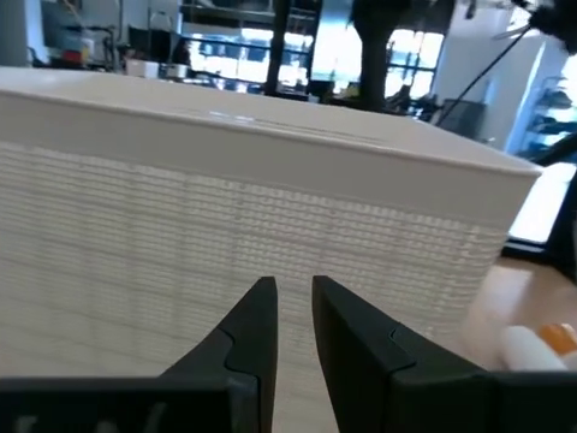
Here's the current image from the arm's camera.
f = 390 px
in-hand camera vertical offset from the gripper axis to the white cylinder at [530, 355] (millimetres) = down by 184
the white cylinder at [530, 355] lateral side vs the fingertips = right
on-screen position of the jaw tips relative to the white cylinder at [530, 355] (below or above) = above
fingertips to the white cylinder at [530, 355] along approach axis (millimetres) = 197
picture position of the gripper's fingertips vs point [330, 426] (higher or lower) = higher
